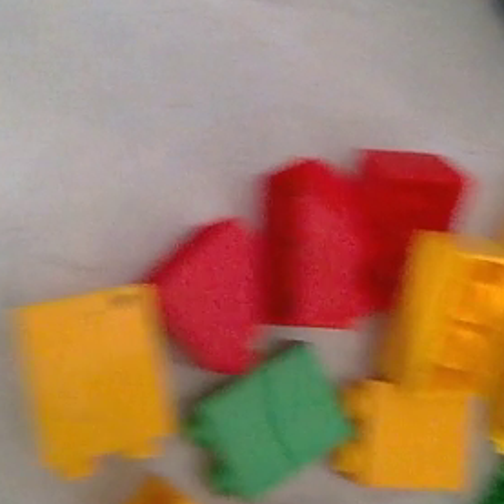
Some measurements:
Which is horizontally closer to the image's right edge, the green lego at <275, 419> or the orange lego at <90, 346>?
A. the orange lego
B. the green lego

B.

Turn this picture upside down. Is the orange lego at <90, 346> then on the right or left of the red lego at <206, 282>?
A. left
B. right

B.

